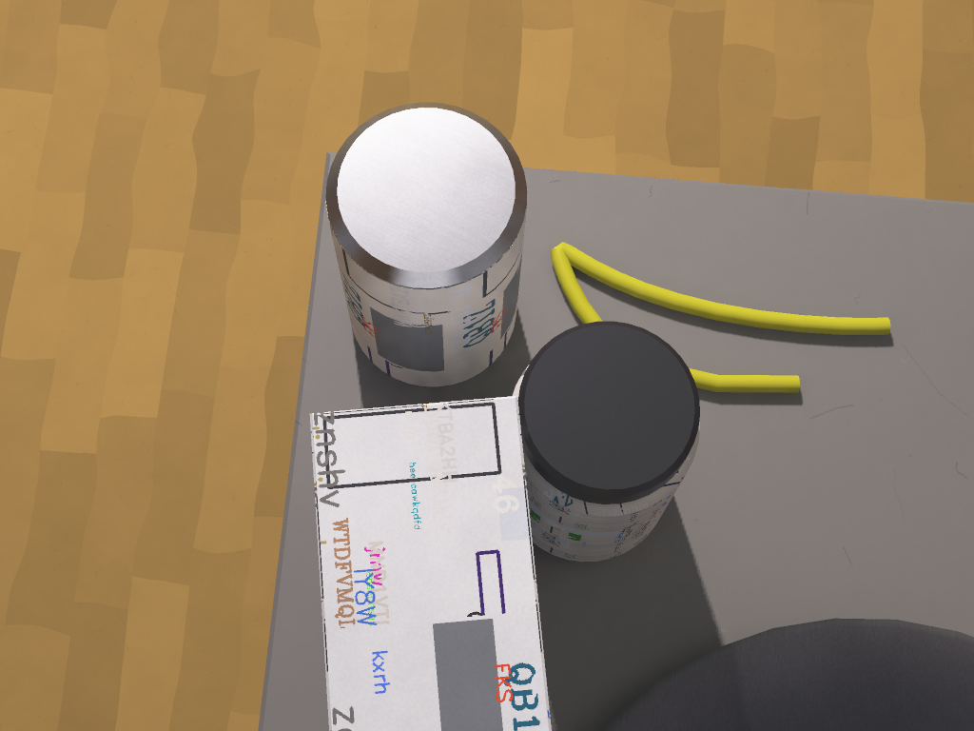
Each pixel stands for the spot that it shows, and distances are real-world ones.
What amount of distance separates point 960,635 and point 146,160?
110.1 cm

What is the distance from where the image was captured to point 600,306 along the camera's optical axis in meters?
0.63

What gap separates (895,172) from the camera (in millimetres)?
1518

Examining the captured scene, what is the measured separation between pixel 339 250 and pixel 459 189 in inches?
1.80

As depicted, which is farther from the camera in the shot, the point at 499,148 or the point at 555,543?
the point at 555,543

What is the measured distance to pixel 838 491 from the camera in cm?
60.9

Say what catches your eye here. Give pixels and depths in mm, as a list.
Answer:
- jar (604, 437): 499 mm

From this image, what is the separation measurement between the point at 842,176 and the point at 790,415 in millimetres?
947

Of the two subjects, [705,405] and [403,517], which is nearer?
[403,517]

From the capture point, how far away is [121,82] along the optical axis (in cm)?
153.4

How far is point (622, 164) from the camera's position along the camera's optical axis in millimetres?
1516

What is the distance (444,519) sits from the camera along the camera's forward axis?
0.44 m

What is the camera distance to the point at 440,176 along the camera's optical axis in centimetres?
51.3

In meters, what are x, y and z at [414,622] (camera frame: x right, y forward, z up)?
(-0.020, 0.431, -0.071)

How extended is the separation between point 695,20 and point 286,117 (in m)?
0.42

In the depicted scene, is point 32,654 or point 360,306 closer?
point 360,306

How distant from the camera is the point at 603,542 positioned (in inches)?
21.87

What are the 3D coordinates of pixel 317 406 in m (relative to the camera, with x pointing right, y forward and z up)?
(-0.066, 0.616, -0.016)
